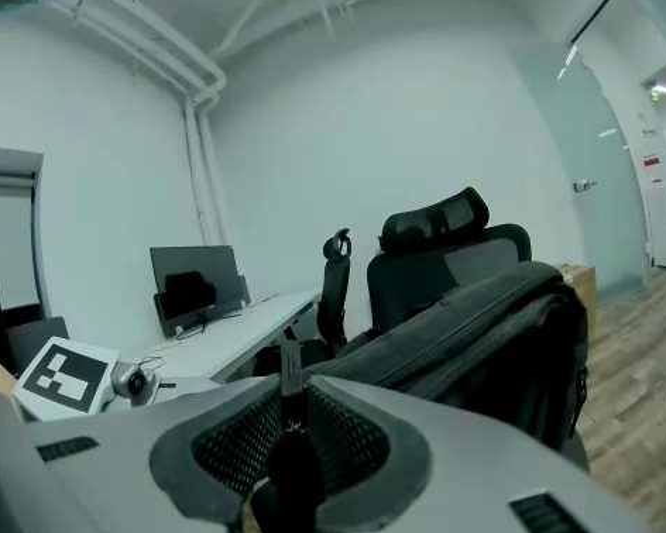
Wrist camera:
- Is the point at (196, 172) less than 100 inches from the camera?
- yep
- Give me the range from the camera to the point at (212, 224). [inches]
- Maybe 61.3 inches.
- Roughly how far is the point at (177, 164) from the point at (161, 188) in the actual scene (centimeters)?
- Straight line: 32.9 centimeters.
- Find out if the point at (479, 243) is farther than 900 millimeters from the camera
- nope
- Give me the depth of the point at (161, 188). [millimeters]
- Roughly 1157 millimeters from the viewpoint.
